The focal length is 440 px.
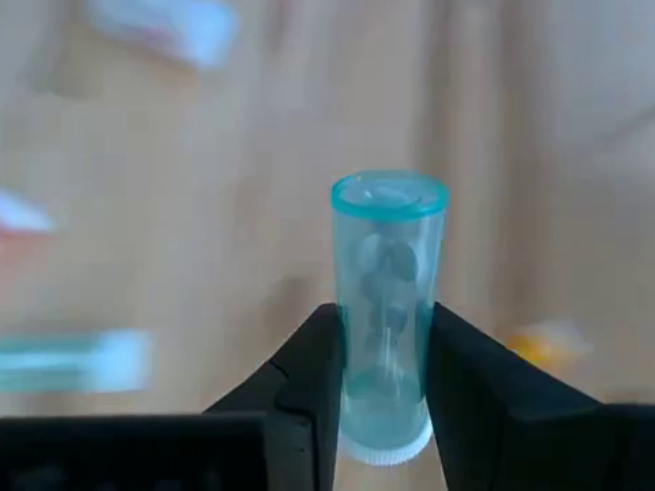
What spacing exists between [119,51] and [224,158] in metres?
0.08

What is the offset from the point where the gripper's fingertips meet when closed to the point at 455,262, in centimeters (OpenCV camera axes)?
(5.9, -0.9, 14.3)

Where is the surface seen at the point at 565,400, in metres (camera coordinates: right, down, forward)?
(0.033, 0.022, 0.061)

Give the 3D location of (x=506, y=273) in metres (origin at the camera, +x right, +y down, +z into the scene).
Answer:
(0.105, 0.016, 0.256)

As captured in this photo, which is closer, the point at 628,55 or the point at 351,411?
the point at 351,411

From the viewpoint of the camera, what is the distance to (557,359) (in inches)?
9.86

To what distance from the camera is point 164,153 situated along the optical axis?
234mm

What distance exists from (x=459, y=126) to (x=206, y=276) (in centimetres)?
17.4

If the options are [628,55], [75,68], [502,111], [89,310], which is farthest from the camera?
[628,55]

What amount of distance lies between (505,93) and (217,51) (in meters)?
0.18

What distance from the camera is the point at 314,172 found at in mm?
247

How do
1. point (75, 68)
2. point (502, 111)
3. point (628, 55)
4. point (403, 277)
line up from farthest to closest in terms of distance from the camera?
point (628, 55)
point (502, 111)
point (75, 68)
point (403, 277)

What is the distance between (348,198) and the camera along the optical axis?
8.9cm

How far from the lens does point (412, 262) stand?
0.09 meters

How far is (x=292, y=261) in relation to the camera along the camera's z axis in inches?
9.24

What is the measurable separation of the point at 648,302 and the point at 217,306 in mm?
261

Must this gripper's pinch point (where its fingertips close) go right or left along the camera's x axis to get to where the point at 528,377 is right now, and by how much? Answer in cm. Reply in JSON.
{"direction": "right", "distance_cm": 1.8}

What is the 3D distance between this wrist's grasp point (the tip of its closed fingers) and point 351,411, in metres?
0.02

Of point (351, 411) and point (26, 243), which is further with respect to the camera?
point (26, 243)

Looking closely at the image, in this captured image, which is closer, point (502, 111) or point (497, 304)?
point (497, 304)

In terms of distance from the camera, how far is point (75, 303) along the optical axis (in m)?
0.21

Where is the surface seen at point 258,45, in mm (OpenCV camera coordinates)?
(-40, -116, 257)

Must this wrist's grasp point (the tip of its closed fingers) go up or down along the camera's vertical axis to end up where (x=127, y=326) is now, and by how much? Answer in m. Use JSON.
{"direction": "down", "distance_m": 0.020}

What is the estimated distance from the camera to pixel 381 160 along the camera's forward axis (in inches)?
10.09

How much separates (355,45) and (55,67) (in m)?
0.17

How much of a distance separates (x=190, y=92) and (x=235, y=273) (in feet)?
0.34

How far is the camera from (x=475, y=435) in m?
0.07
